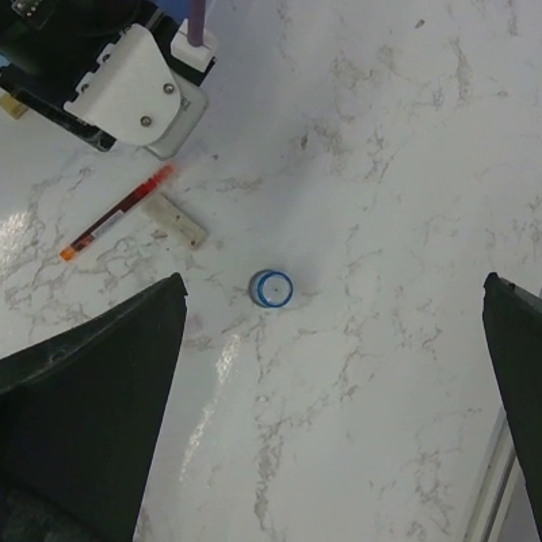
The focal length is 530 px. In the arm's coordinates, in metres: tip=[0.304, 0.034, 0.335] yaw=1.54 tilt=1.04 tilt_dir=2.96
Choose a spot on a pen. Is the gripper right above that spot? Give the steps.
Pen: at (161, 175)
Going straight down, the gripper lands at: (242, 299)
Offset right in the picture ~ -0.070 m
Offset up in the picture ~ 0.103 m
Picture right, in the arm's axes = (cos(yaw), sin(yaw)) = (cos(1.54), sin(1.54)) = (0.031, 1.000)
Picture up, in the arm's axes = (-sin(yaw), cos(yaw)) = (-1.000, 0.031)
Move = offset right * picture right + offset up * picture up = -0.070 * (0.031, 1.000) + 0.103 * (-1.000, 0.031) = (-0.105, -0.067) m
New position = tip + move = (0.304, 0.034) + (-0.105, -0.067) = (0.199, -0.033) m
Distance to move = sqrt((-0.105)**2 + (-0.067)**2) = 0.125 m
Lined up (within 0.02 m)? 0.125 >= 0.02, so no
